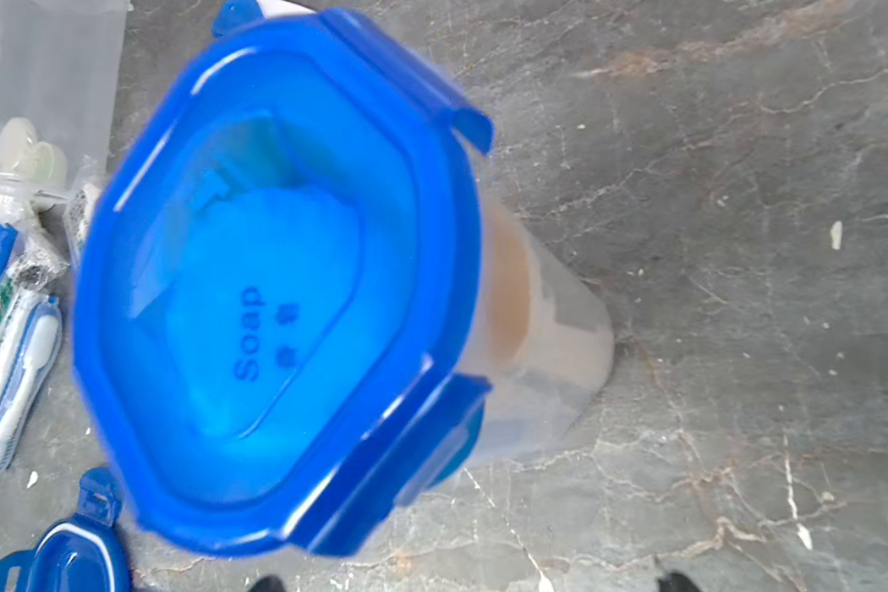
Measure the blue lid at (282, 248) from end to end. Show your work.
Real span ≈ 8.2 cm
Edges: (277, 545), (286, 17)
Span in pixels = √((286 − 277)² + (545 − 17)²) = 528 px
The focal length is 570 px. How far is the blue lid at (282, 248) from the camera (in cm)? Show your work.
Depth = focal length × real span / span in pixels = 570 × 8.2 / 528 = 8.9 cm
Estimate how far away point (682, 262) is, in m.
0.205
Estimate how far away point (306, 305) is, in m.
0.088
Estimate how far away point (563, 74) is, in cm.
23.9
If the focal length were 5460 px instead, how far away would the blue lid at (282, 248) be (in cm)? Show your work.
Depth = focal length × real span / span in pixels = 5460 × 8.2 / 528 = 84.8 cm
